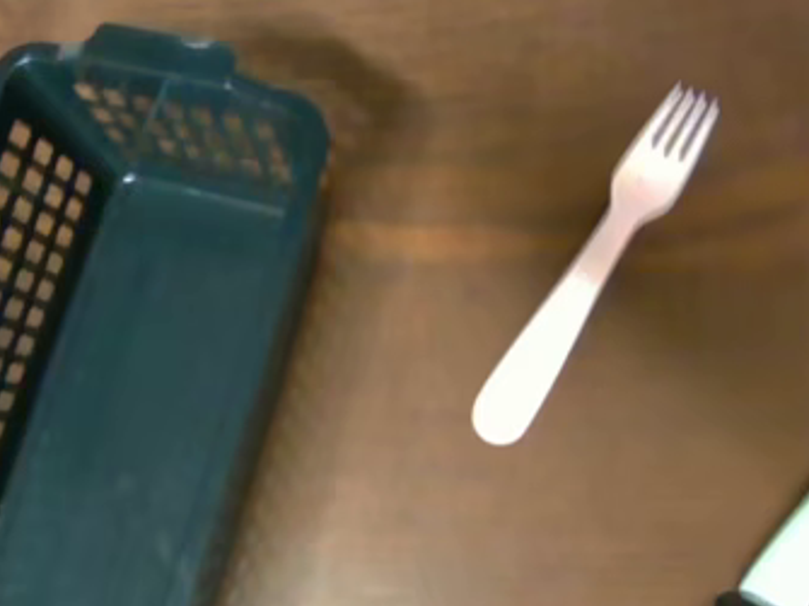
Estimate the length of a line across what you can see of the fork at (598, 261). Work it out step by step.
Physical size: about 16.9 cm
Edges: (489, 443), (701, 92)
Size in the image = sqrt((701 - 489)^2 + (443 - 92)^2) = 410 px
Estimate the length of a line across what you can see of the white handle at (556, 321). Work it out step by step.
Physical size: about 10.5 cm
Edges: (485, 441), (619, 217)
Size in the image = sqrt((619 - 485)^2 + (441 - 217)^2) = 261 px
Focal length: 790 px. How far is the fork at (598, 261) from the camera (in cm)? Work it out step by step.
Distance = focal length * physical size / size in the image = 790 * 16.9 / 410 = 32.6 cm
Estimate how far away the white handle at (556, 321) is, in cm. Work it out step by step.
Distance = focal length * physical size / size in the image = 790 * 10.5 / 261 = 31.8 cm
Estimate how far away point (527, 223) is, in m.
0.324
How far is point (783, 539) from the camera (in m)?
0.286
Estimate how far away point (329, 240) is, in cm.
33.7
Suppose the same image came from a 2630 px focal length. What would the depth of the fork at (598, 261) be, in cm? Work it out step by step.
Distance = focal length * physical size / size in the image = 2630 * 16.9 / 410 = 108.4 cm
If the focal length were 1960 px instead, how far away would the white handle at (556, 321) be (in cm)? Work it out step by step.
Distance = focal length * physical size / size in the image = 1960 * 10.5 / 261 = 78.9 cm
